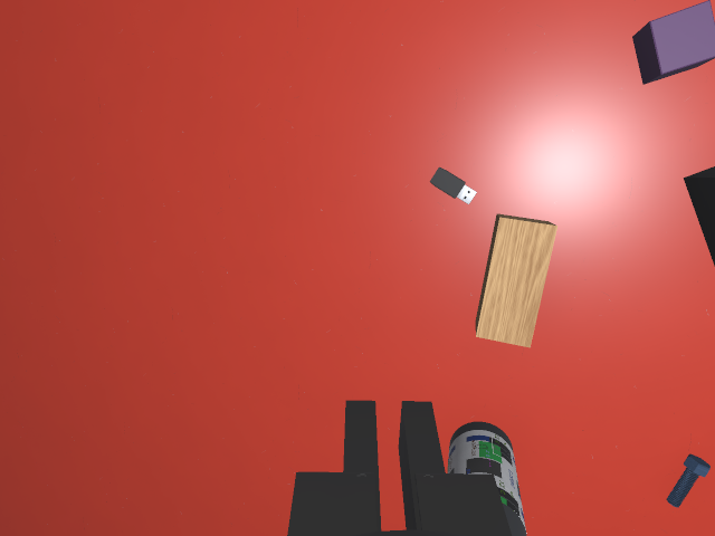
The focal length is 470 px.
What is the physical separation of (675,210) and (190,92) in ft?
1.375

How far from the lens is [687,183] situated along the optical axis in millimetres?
347

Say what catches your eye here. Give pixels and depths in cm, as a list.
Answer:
- plug (453, 185): 38.1 cm
- bolt (687, 479): 37.8 cm
- block (514, 279): 35.2 cm
- cube (676, 42): 30.7 cm
- bottle (489, 458): 36.5 cm

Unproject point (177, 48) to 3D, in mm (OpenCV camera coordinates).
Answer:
(-164, -200, 425)

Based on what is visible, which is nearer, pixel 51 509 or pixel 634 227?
pixel 634 227

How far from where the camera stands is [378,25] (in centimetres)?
38.1

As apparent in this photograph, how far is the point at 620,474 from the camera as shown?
1.314 ft

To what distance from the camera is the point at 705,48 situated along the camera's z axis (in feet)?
0.998

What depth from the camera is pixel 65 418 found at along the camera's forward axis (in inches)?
21.02

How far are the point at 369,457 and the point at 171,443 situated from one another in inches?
18.24

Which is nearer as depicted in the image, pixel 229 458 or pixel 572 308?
pixel 572 308

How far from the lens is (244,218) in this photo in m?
0.439

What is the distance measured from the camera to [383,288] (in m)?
0.420

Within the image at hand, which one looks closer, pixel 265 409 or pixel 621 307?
pixel 621 307

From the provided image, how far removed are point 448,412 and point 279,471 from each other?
18.8 centimetres

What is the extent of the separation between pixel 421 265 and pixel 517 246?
0.291 feet

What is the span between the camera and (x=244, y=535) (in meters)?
0.505

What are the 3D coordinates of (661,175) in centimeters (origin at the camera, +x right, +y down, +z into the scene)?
(23.1, -7.0, 35.4)
